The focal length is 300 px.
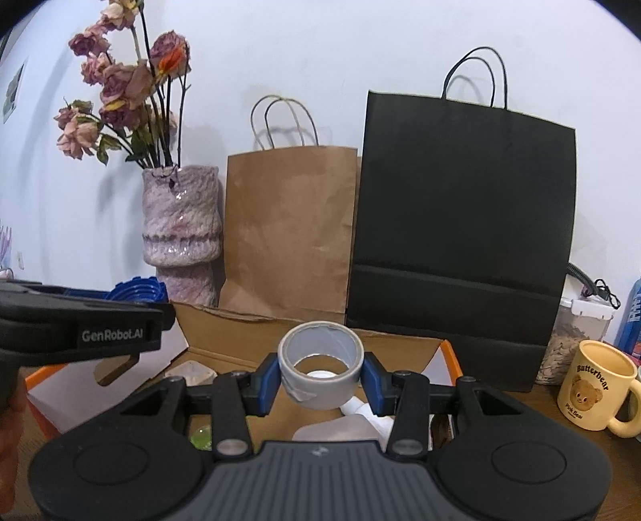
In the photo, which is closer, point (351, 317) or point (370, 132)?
point (370, 132)

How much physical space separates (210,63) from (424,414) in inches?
24.72

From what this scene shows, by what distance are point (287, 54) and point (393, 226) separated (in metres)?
0.359

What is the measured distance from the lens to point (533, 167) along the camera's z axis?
24.5 centimetres

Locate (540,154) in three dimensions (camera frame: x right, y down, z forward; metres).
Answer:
(0.242, -0.149, 0.237)

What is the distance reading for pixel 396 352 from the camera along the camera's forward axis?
0.998 ft

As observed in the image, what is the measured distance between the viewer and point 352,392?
138 mm

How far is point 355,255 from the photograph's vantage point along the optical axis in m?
0.334

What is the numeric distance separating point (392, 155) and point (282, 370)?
0.860ft

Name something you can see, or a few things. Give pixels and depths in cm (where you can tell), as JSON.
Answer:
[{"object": "plain white wall", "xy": [360, 48], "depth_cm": 35.0}, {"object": "yellow bear mug", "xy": [597, 388]}, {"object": "white bottle", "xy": [360, 408]}]

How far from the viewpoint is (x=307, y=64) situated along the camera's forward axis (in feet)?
1.247

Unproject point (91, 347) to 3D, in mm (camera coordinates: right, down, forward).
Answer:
(-85, 21, 84)

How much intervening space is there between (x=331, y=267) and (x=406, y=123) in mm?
205

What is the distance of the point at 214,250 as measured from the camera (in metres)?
0.448

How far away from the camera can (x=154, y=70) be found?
259 mm

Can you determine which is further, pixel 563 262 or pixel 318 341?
pixel 563 262

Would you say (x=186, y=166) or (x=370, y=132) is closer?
(x=370, y=132)

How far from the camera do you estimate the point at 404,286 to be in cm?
32.7
